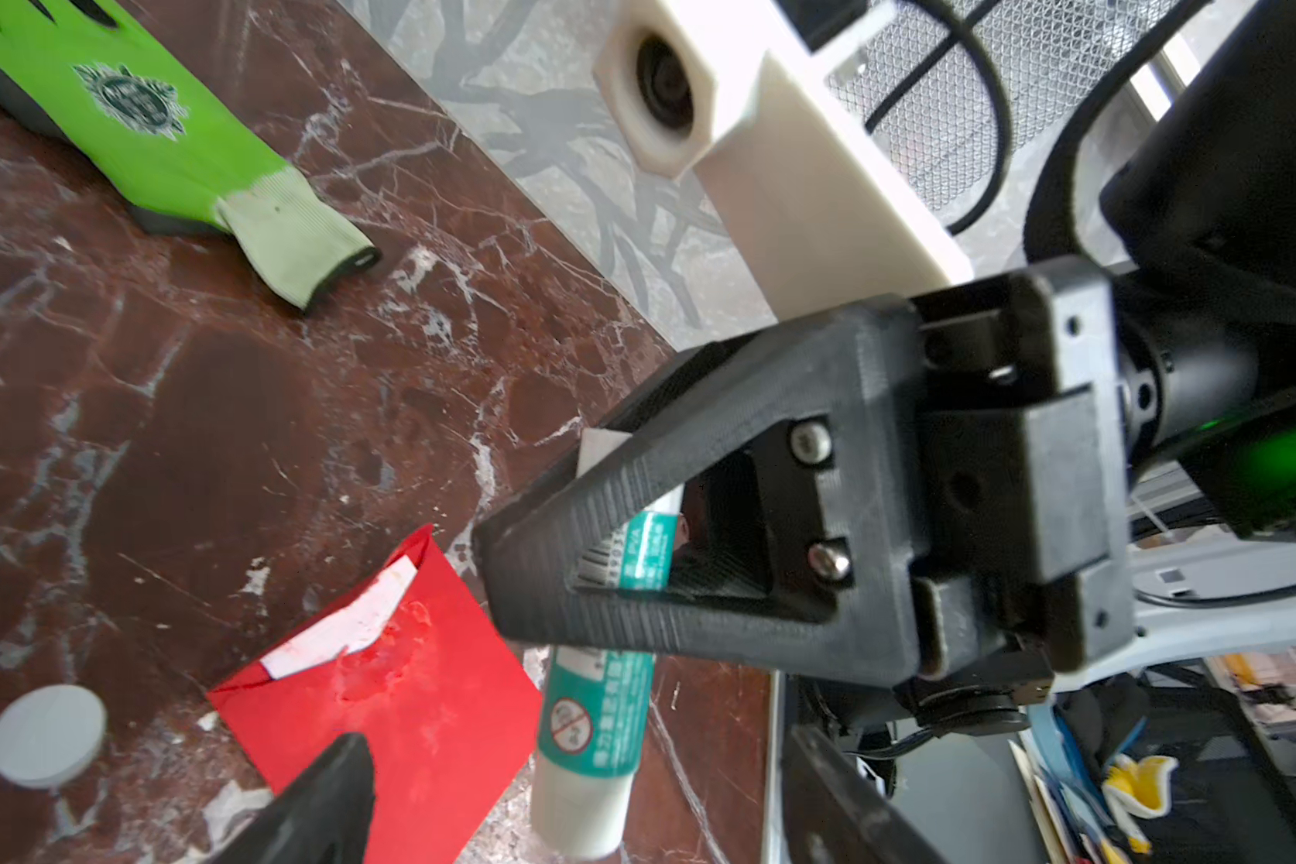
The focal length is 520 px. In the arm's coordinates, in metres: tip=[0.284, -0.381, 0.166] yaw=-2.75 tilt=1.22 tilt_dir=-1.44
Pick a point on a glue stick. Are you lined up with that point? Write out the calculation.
Glue stick: pixel (590, 723)
Going straight down, the gripper lands at: (544, 767)
Offset right in the picture: about 0.005 m
Offset up in the picture: about 0.007 m
Picture right, in the arm's axes = (cos(yaw), sin(yaw)) = (cos(-2.75), sin(-2.75)) = (-0.924, -0.382)
Picture up, in the arm's axes = (-sin(yaw), cos(yaw)) = (0.382, -0.924)
Move = offset right * picture right + offset up * picture up = 0.005 * (-0.924, -0.382) + 0.007 * (0.382, -0.924) = (-0.002, -0.008) m
Goal = tip + move = (0.284, -0.381) + (-0.002, -0.008) = (0.282, -0.389) m
Distance to move = sqrt((-0.002)^2 + (-0.008)^2) = 0.008 m
Lined up (within 0.02 m)? 0.008 < 0.02, so yes
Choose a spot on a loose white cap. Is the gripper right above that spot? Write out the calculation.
Loose white cap: pixel (47, 735)
Going straight down, the gripper lands at: (544, 767)
Offset right in the picture: about -0.093 m
Offset up in the picture: about 0.017 m
Picture right, in the arm's axes = (cos(yaw), sin(yaw)) = (cos(-2.75), sin(-2.75)) = (-0.924, -0.382)
Picture up, in the arm's axes = (-sin(yaw), cos(yaw)) = (0.382, -0.924)
Move = offset right * picture right + offset up * picture up = -0.093 * (-0.924, -0.382) + 0.017 * (0.382, -0.924) = (0.092, 0.020) m
Goal = tip + move = (0.284, -0.381) + (0.092, 0.020) = (0.376, -0.361) m
Distance to move = sqrt(0.092^2 + 0.020^2) = 0.094 m
Lined up (within 0.02 m)? 0.094 >= 0.02, so no
